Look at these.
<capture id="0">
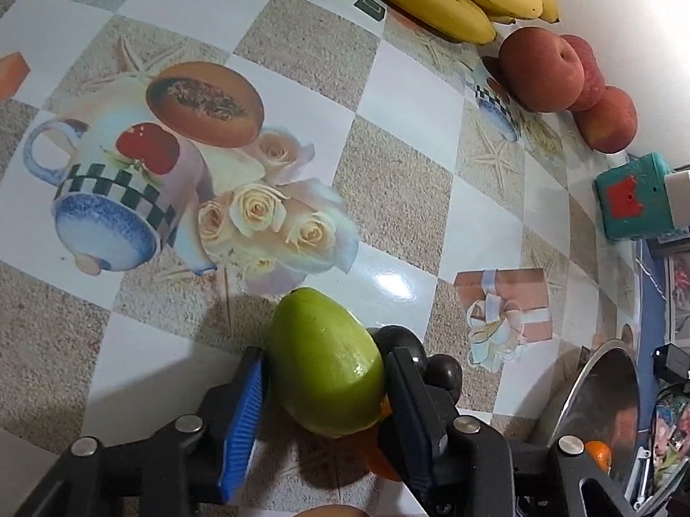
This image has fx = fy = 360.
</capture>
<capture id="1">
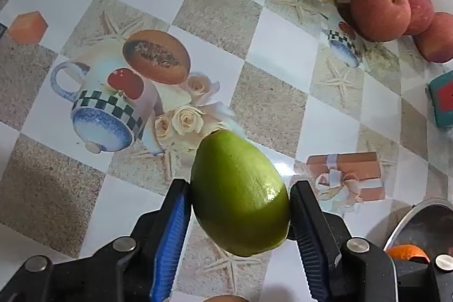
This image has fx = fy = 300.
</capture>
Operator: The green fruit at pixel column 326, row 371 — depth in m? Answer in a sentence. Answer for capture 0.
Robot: The green fruit at pixel column 326, row 371 is at a depth of 0.105 m.
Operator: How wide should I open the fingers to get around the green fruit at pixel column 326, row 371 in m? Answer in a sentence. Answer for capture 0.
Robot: In reality, the green fruit at pixel column 326, row 371 is 0.036 m wide.
